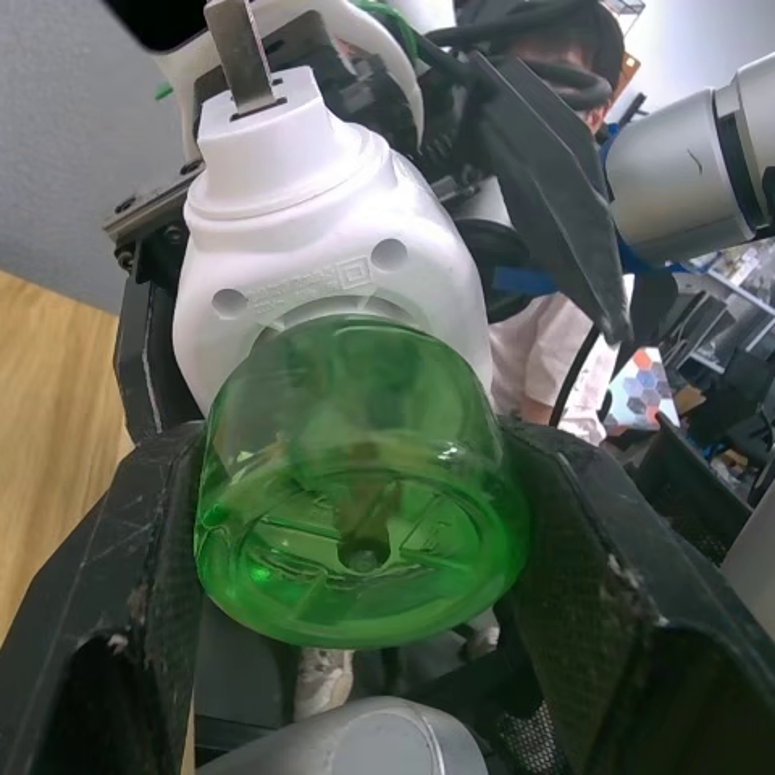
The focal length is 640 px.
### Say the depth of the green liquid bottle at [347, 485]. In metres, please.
0.077 m

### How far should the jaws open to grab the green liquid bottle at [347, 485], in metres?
0.040 m

